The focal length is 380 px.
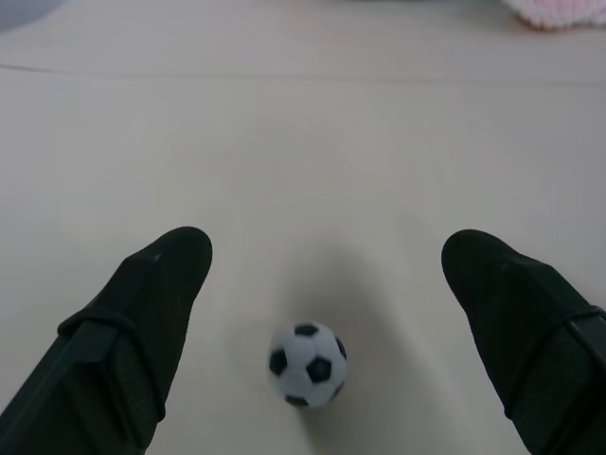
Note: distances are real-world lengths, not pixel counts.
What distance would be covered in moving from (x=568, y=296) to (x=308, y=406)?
0.061 m

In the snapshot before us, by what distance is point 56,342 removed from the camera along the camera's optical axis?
6.0cm

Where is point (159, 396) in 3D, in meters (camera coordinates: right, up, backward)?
(-0.028, -0.032, -0.072)

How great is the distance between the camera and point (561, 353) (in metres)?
0.061

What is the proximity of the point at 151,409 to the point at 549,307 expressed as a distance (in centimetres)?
7.5

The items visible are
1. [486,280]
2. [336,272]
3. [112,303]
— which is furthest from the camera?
[336,272]

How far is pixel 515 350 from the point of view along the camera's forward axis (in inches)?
2.79

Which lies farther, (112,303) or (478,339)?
(478,339)

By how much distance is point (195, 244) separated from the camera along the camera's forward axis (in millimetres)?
92

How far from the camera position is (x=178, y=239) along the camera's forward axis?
8.7 centimetres

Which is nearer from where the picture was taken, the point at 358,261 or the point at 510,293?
the point at 510,293

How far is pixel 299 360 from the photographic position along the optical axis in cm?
9.1

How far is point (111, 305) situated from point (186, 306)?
3.0 cm

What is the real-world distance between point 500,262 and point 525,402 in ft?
0.090

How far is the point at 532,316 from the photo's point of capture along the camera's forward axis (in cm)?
6.8

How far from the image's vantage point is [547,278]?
0.227 ft

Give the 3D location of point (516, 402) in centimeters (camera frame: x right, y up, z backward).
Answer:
(4.1, -3.3, -7.1)

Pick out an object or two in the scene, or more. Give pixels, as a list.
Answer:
- tabletop (313,161)
